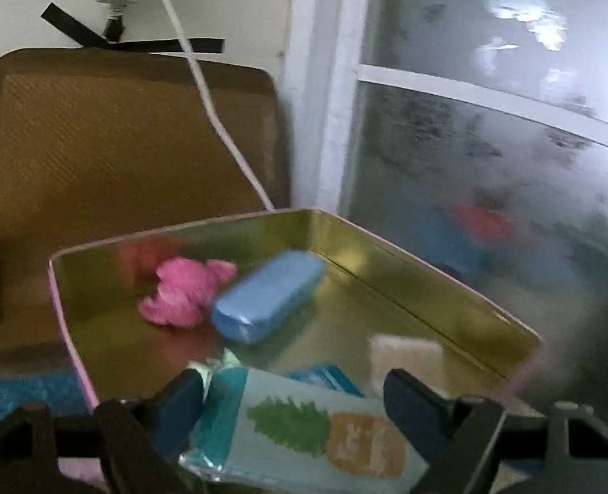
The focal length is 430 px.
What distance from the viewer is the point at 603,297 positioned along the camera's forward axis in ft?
1.20

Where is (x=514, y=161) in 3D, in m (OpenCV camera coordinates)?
(0.224, -0.094, 0.414)

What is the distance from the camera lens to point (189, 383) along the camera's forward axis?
12.4 centimetres

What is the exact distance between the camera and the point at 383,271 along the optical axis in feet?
1.43

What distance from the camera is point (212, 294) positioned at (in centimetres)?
36.5

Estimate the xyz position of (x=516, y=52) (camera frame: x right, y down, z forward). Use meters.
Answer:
(0.223, -0.209, 0.380)

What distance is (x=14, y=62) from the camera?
1.012 ft

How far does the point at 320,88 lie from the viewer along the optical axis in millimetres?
552

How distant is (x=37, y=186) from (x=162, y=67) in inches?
6.83

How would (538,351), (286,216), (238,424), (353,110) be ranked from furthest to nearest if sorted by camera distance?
1. (353,110)
2. (286,216)
3. (538,351)
4. (238,424)

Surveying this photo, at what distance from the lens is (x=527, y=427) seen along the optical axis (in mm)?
81

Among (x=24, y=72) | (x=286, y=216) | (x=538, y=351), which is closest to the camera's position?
(x=538, y=351)

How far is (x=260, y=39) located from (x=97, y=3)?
22.3 cm

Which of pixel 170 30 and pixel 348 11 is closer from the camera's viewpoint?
pixel 170 30

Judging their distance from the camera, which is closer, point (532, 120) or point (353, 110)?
point (532, 120)

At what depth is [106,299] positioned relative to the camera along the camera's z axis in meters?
0.37

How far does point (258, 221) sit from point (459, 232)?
235mm

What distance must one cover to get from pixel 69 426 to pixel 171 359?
26.2cm

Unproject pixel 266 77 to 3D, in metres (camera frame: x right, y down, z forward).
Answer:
(-0.045, -0.204, 0.486)

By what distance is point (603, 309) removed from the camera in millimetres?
367

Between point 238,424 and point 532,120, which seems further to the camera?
point 532,120

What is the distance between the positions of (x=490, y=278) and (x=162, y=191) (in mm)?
382

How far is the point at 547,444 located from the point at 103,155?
424 mm
